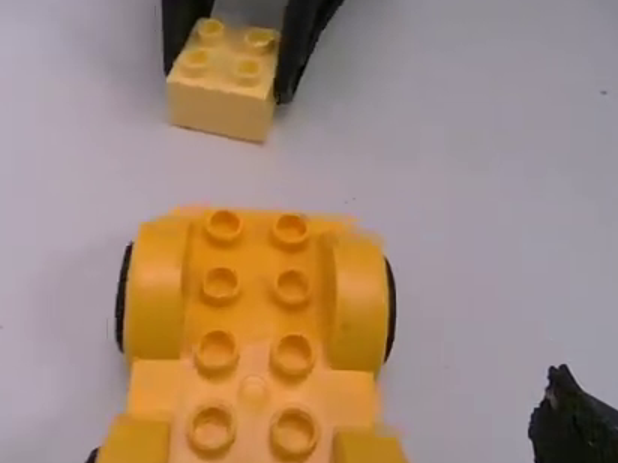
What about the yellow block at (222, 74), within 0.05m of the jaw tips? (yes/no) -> no
